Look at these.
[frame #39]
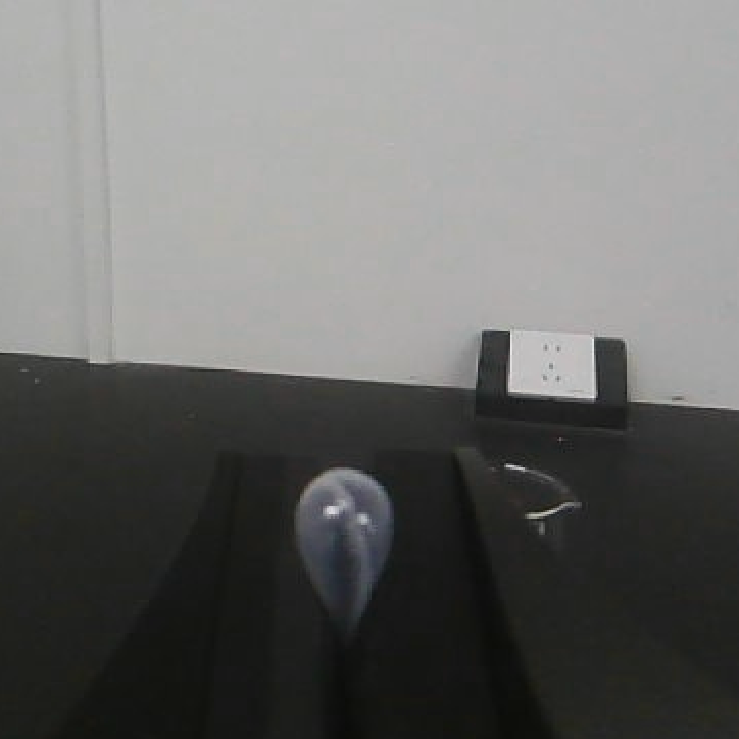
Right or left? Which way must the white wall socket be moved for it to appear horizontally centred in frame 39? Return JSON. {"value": "left"}
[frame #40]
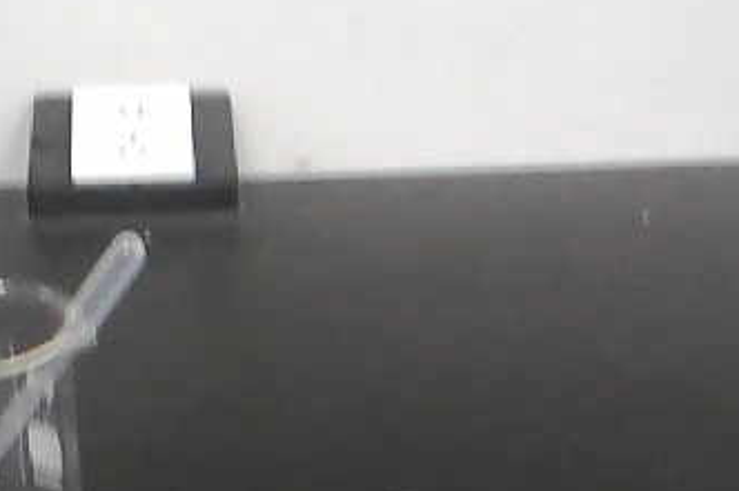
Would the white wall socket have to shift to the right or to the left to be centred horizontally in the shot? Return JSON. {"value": "right"}
